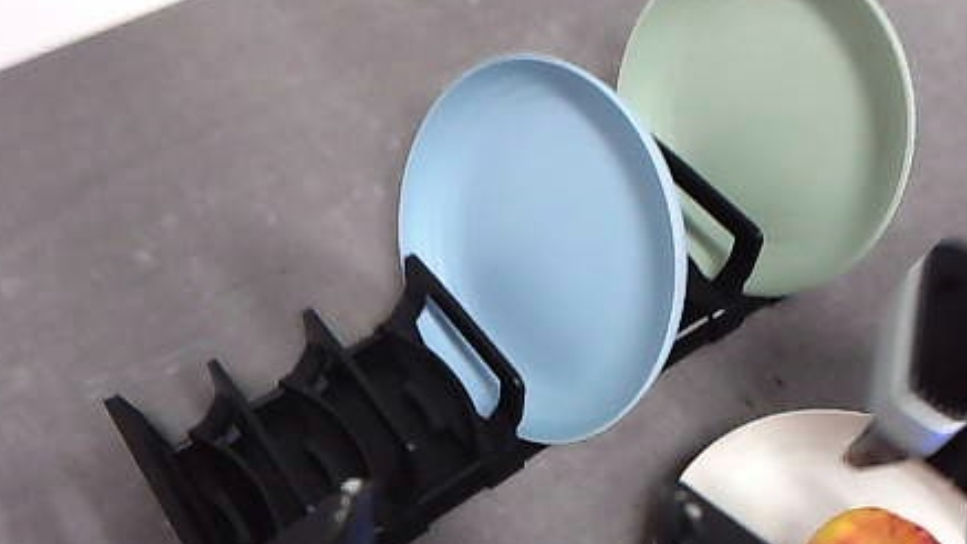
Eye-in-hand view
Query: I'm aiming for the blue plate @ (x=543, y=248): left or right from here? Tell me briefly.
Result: For the blue plate, it's right.
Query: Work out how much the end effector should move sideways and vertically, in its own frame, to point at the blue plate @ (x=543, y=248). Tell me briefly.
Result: It's 1.5cm right and 8.6cm down in the gripper's frame.
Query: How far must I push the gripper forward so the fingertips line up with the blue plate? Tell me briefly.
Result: It's 40.4cm.
